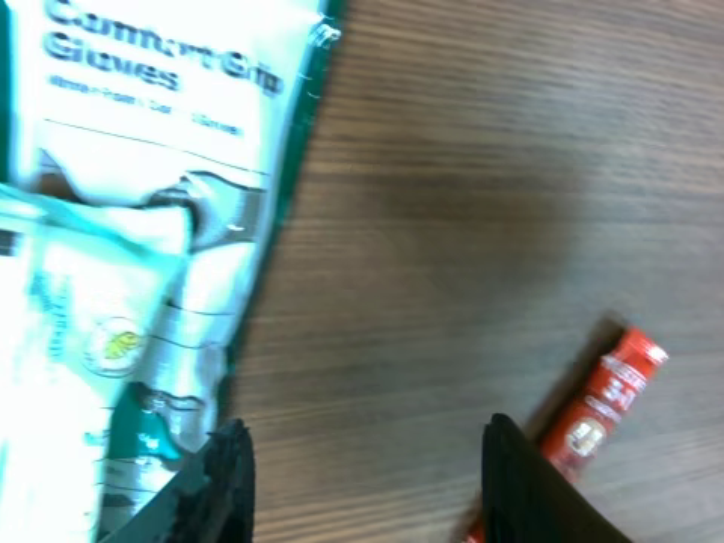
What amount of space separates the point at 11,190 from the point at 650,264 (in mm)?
217

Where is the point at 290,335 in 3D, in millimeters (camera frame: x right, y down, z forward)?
(-23, 21, 158)

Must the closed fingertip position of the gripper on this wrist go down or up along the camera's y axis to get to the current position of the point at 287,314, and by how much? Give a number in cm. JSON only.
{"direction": "up", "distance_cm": 2.0}

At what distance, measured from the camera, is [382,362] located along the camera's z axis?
0.568 feet

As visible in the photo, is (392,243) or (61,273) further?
(392,243)

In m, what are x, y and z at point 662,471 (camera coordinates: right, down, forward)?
(0.163, 0.108, 0.255)

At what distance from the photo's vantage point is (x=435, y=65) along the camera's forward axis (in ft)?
0.47

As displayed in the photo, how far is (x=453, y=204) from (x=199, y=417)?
0.10 meters

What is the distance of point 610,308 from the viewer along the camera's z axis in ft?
0.66

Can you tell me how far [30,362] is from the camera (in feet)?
0.33

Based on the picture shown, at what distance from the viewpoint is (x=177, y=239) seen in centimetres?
11.6

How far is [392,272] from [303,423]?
61 millimetres

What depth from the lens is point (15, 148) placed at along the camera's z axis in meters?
0.11

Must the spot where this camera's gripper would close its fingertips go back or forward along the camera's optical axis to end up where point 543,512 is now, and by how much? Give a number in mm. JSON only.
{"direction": "back", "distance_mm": 32}

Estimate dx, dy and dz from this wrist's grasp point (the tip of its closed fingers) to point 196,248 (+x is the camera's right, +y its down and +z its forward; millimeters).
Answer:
(-44, -40, 29)

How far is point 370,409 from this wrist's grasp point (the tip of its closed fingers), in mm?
85

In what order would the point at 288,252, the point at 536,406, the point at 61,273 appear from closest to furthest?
the point at 61,273, the point at 288,252, the point at 536,406

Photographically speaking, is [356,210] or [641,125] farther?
[641,125]

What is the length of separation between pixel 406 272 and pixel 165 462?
0.300 feet

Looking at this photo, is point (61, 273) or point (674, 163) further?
point (674, 163)

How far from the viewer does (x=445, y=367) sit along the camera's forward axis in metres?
0.18

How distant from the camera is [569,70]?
0.519 ft

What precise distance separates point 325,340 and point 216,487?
0.316ft

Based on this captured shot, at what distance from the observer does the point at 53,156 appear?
0.11 m

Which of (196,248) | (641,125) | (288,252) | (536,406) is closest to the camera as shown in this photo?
(196,248)

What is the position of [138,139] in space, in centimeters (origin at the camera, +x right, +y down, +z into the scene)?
(-5.2, -3.1, 11.5)

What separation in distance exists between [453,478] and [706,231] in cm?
15.3
